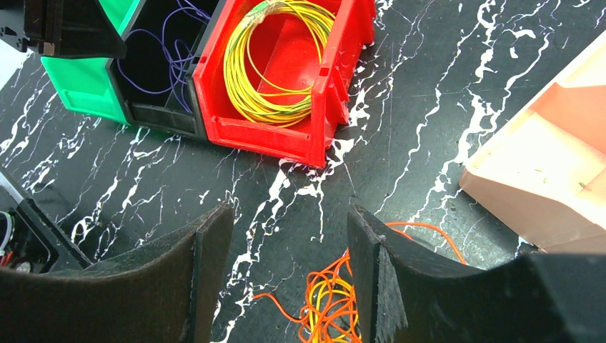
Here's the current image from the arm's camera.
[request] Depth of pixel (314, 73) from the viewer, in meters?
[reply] 0.316 m
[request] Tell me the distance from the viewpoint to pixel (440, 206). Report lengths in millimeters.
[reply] 241 mm
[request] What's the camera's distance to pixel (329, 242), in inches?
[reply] 10.3 in
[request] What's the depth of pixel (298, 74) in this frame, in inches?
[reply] 12.7 in
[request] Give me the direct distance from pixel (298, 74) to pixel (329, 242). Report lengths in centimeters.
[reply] 17.4 cm
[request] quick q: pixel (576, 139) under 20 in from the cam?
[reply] yes
